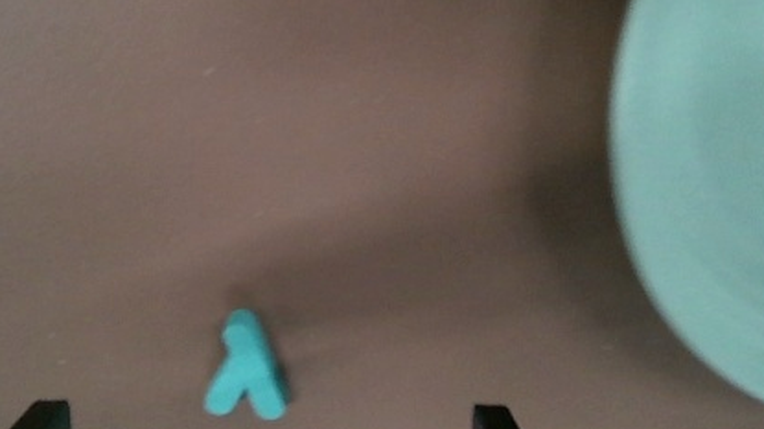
Input: How much should the end effector move right or left, up or down, and forward or back to get to the pale green plate near (759, 102)? [metres] Round it. Reply in plain English.
Output: From the current fingertip position, the pale green plate near (759, 102) is reached by moving 0.12 metres right, 0.07 metres up and 0.02 metres forward.
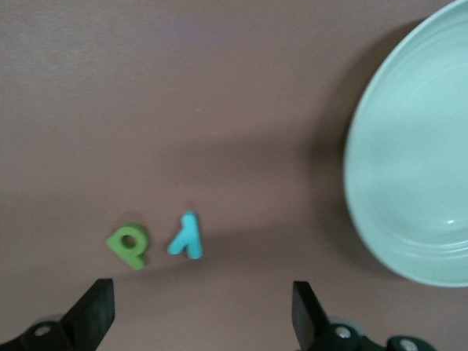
Input: How much should the end effector move right or left, up or down, and forward or back to get to the pale green plate near (409, 156)? [metres] Round it. Reply in plain English.
Output: From the current fingertip position, the pale green plate near (409, 156) is reached by moving 0.14 metres right, 0.07 metres up and 0.06 metres forward.
